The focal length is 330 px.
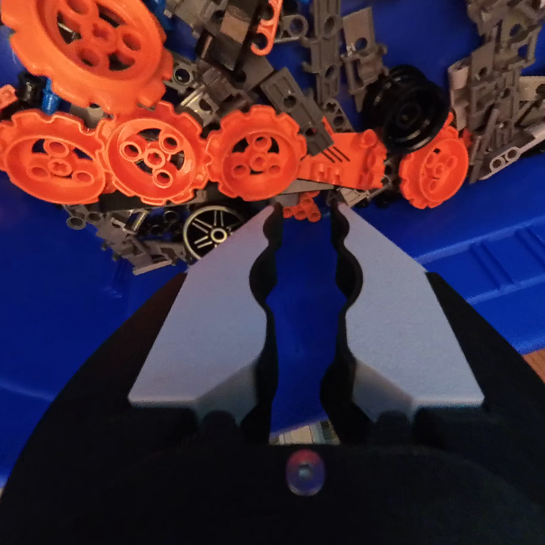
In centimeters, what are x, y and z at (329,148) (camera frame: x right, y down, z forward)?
(2.6, -5.6, 14.0)

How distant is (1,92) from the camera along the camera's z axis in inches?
4.45

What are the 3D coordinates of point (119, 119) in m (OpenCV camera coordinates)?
(-0.051, -0.053, 0.114)

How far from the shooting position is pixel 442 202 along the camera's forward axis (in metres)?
0.161

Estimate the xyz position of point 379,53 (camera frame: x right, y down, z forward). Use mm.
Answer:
(41, -84, 115)

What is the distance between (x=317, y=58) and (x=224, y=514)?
0.406ft

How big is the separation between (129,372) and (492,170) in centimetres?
17.7

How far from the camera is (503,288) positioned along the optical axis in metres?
0.137

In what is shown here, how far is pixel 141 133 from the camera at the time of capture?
129mm

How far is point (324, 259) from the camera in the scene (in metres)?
0.167

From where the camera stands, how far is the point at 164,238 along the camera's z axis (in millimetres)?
179

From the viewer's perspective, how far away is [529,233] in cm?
14.4

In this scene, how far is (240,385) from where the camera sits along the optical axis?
7.1cm

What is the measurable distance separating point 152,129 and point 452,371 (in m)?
0.130

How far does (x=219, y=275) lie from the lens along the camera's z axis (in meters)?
0.096
